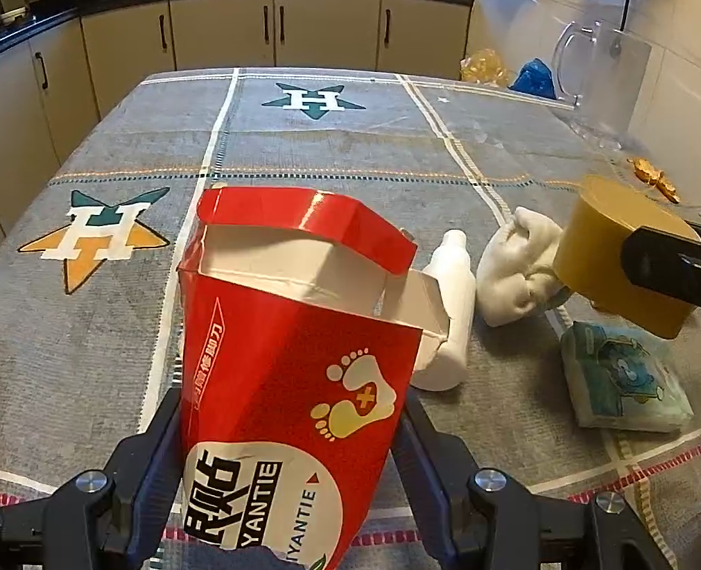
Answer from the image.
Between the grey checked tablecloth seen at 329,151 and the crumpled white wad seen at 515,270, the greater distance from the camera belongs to the grey checked tablecloth.
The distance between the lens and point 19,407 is 14 cm.
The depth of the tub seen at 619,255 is 12 cm.
